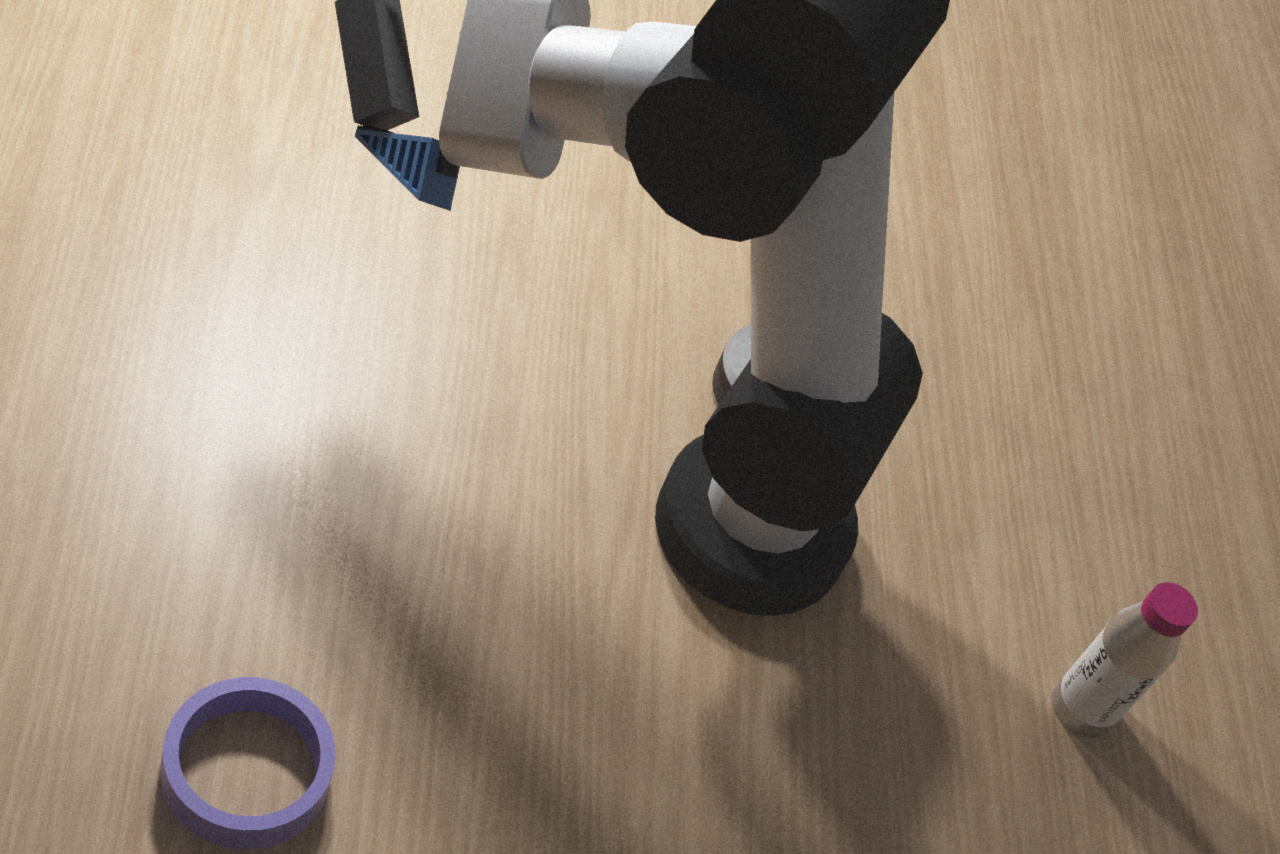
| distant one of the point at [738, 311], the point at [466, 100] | the point at [738, 311] |
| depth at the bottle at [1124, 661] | 116.3 cm |
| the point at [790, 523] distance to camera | 114.8 cm |
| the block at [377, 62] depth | 111.7 cm |
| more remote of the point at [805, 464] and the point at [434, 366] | the point at [434, 366] |
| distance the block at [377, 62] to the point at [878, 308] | 32.1 cm |
